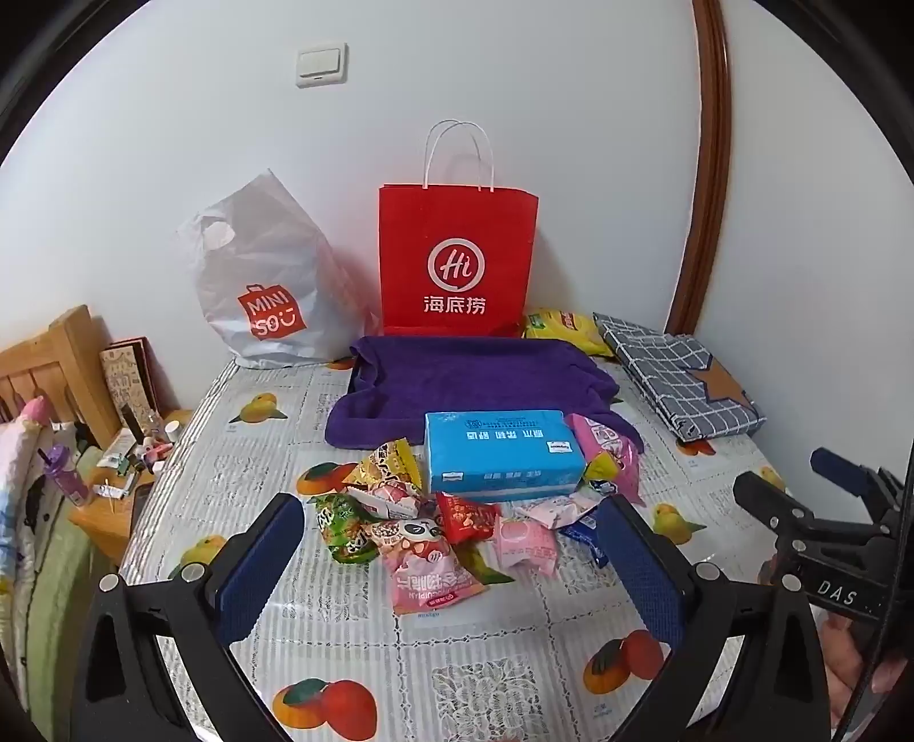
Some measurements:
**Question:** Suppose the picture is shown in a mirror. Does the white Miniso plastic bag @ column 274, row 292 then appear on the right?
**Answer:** yes

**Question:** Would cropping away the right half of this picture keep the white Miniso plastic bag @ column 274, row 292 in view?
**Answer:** yes

